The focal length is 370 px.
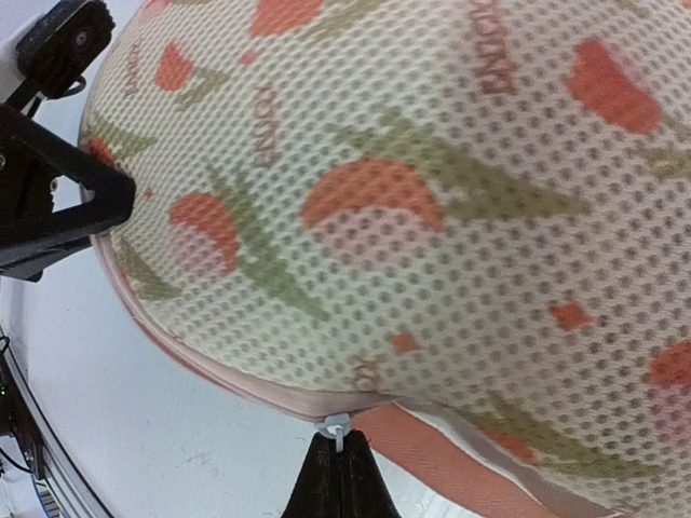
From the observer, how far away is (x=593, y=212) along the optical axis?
0.062 metres

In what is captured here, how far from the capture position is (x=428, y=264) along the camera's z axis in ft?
0.255

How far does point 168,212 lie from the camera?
4.34 inches

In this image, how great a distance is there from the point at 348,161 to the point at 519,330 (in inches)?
2.10

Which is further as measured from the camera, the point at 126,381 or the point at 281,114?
the point at 126,381

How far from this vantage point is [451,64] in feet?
0.243

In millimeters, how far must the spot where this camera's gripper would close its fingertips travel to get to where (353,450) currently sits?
16

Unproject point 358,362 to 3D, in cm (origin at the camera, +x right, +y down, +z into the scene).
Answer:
(0.5, 2.4, 8.4)

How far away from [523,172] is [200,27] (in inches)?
4.38

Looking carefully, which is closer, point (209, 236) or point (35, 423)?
point (209, 236)

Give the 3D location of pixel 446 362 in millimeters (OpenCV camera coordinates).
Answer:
(24, 22, 77)

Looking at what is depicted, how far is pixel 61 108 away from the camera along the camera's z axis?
12.40 inches

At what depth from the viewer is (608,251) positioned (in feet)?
0.199

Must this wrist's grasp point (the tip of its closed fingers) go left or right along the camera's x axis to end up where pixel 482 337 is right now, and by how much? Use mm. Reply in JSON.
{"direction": "right", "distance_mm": 30}

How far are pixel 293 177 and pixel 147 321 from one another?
7.2 centimetres

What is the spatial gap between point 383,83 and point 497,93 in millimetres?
27

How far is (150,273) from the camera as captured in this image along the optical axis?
11.5 cm

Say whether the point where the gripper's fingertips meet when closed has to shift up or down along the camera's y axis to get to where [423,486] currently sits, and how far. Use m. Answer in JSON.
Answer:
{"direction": "down", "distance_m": 0.032}

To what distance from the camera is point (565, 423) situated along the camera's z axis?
0.064m

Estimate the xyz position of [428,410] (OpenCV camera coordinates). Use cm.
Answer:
(2.1, 3.4, 7.8)

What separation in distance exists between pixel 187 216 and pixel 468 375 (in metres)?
0.089

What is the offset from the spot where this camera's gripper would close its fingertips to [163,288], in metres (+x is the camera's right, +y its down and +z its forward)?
(-0.057, -0.042, 0.018)

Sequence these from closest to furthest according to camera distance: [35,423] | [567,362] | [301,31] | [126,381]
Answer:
[567,362] → [301,31] → [126,381] → [35,423]

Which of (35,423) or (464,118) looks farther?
(35,423)

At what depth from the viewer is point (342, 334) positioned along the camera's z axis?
85mm

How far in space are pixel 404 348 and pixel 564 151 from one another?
0.055 m

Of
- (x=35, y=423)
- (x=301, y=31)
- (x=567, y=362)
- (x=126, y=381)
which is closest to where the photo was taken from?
(x=567, y=362)
